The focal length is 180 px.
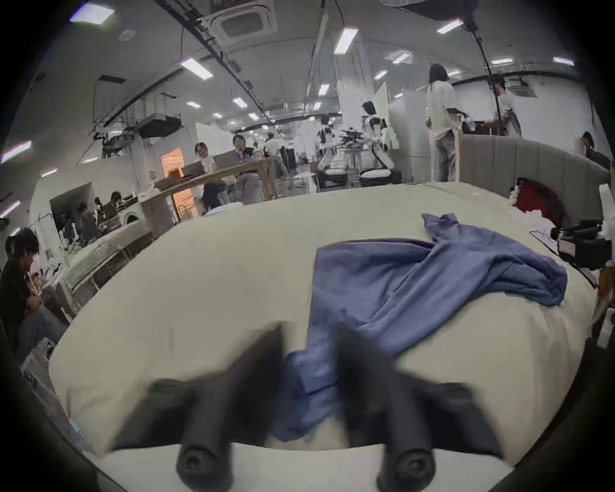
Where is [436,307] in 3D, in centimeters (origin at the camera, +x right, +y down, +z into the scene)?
(17.0, 8.1, 19.5)

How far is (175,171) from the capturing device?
569.5 cm

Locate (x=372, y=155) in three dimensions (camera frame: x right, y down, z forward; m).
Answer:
(1.289, -1.834, 3.225)

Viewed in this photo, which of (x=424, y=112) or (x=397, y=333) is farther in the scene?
(x=424, y=112)

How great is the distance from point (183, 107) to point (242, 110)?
271.8 cm

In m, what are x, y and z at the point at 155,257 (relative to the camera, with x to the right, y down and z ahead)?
(-0.619, 0.043, 0.573)

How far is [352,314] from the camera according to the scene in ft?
0.74

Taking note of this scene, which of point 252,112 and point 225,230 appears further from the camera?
point 252,112

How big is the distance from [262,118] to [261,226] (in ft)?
28.51

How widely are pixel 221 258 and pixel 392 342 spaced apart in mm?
448

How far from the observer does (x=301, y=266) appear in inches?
14.66

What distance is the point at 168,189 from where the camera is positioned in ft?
5.15

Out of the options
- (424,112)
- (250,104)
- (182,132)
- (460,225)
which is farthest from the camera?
(250,104)

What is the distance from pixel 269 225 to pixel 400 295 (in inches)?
19.79

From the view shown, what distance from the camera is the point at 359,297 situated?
0.26 metres

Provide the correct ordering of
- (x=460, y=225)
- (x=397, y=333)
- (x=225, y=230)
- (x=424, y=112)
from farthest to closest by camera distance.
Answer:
1. (x=424, y=112)
2. (x=225, y=230)
3. (x=460, y=225)
4. (x=397, y=333)

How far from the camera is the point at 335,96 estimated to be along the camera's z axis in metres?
6.00

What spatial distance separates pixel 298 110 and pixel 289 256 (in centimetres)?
882.2

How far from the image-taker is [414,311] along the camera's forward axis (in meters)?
0.20

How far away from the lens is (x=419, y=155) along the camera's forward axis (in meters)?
2.50

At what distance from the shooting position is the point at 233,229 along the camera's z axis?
26.31 inches

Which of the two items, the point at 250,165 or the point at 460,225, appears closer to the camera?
the point at 460,225

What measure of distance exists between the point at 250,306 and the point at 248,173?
2.54m
